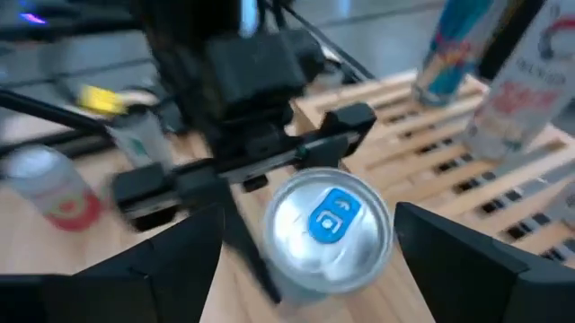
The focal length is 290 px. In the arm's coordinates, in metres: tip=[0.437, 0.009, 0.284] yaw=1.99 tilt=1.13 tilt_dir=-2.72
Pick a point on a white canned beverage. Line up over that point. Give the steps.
White canned beverage: at (328, 219)
Spot straight below the gripper: (313, 216)
Error right in the image ≈ 0.005 m
Error up in the image ≈ -0.002 m
Image right, in the arm's axes = (cos(yaw), sin(yaw)) = (cos(1.99), sin(1.99)) = (-0.407, 0.913)
Image up, in the arm's axes = (-sin(yaw), cos(yaw)) = (-0.913, -0.407)
Move = error right × image right + error up × image up = 0.005 × (-0.407, 0.913) + (-0.002) × (-0.913, -0.407) = (0.000, 0.005) m
Target = tip + move = (0.437, 0.009) + (0.000, 0.005) = (0.437, 0.014) m
Distance to move = √(0.000² + 0.005²) = 0.005 m
Lined up to begin with (within 0.02 m)? 0.005 < 0.02, so yes
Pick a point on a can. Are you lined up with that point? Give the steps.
Can: at (42, 176)
Spot straight below the gripper: (313, 216)
Error right in the image ≈ -0.313 m
Error up in the image ≈ 0.175 m
Image right, in the arm's axes = (cos(yaw), sin(yaw)) = (cos(1.99), sin(1.99)) = (-0.407, 0.913)
Image up, in the arm's axes = (-sin(yaw), cos(yaw)) = (-0.913, -0.407)
Move = error right × image right + error up × image up = -0.313 × (-0.407, 0.913) + 0.175 × (-0.913, -0.407) = (-0.032, -0.357) m
Target = tip + move = (0.437, 0.009) + (-0.032, -0.357) = (0.405, -0.348) m
Distance to move = √((-0.032)² + (-0.357)²) = 0.358 m
Lined up (within 0.02 m)? 0.358 ≥ 0.02, so no
